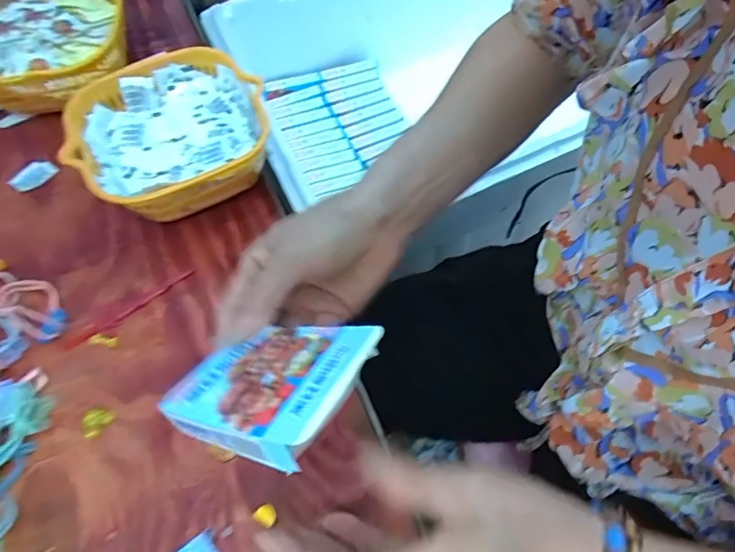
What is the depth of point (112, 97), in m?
0.383
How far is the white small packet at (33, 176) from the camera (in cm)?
43.8
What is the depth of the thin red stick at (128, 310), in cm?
37.8
